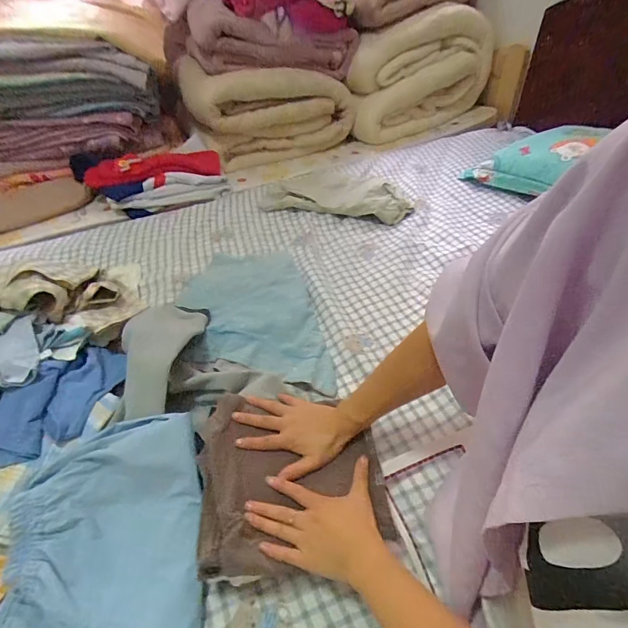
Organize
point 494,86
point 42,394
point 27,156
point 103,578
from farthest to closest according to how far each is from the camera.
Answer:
point 494,86
point 27,156
point 42,394
point 103,578

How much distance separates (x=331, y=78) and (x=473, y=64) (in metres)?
0.549

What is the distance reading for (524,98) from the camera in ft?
4.557

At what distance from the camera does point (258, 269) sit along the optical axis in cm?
75.4

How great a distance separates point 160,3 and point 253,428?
57.41 inches

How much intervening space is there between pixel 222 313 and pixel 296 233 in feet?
1.049

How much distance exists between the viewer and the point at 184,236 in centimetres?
89.7

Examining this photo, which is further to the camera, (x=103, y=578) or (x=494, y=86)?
(x=494, y=86)

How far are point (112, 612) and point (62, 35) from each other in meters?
1.272

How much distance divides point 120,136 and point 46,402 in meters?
0.942

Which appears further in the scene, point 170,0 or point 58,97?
point 170,0

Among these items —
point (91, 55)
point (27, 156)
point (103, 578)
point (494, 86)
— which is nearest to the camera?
point (103, 578)

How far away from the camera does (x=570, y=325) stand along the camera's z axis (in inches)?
7.33

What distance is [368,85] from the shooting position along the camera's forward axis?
1208mm

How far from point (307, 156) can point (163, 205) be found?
0.489m

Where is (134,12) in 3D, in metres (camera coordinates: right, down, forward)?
(-0.567, -0.954, 1.172)

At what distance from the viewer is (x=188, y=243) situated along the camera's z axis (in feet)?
2.872

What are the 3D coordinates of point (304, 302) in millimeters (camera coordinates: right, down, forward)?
(-18, -21, 683)

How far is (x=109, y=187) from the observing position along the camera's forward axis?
1.034 metres

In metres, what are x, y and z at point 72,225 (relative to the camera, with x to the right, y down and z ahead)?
(-0.672, -0.246, 1.030)

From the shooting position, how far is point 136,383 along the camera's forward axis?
52.8 cm

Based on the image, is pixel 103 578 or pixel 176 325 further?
pixel 176 325

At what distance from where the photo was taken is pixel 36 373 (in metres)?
0.512
